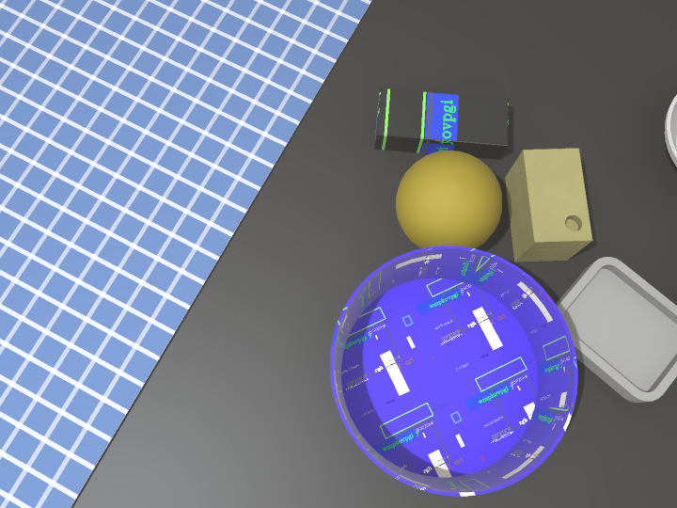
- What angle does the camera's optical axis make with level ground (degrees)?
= 74
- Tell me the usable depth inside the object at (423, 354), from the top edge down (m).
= 0.051
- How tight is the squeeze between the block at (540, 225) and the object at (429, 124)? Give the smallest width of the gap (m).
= 0.013
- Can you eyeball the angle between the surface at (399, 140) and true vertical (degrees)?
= 2
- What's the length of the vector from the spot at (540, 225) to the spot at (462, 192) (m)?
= 0.056
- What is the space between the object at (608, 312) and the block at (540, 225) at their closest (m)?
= 0.012
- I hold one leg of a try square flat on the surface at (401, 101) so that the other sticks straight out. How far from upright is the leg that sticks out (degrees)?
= 0
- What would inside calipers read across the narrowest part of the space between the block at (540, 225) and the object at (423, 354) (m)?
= 0.023
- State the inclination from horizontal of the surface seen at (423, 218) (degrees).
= 51
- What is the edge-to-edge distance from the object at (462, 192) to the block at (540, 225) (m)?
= 0.014
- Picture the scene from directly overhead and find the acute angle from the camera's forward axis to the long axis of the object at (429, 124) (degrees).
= 87
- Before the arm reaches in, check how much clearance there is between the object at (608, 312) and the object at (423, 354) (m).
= 0.012
